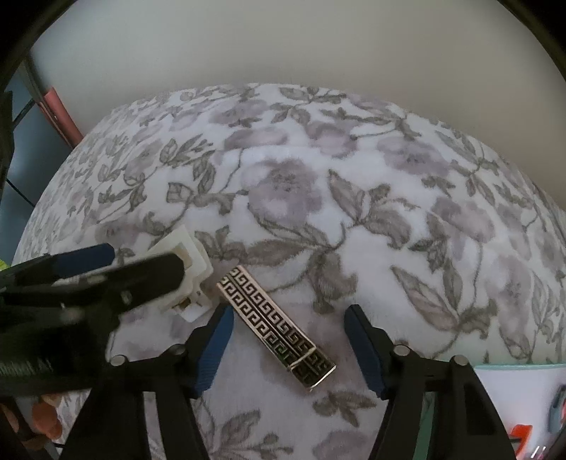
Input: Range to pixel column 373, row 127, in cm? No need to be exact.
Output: Depth: 19 cm.
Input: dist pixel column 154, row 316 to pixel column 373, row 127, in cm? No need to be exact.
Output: The distance is about 26 cm.
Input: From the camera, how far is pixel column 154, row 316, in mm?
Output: I'd estimate 133 mm.
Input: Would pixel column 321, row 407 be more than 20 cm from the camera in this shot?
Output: no
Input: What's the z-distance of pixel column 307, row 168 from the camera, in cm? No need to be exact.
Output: I'd estimate 17 cm.
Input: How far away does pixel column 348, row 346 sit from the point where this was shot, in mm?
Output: Depth: 113 mm.
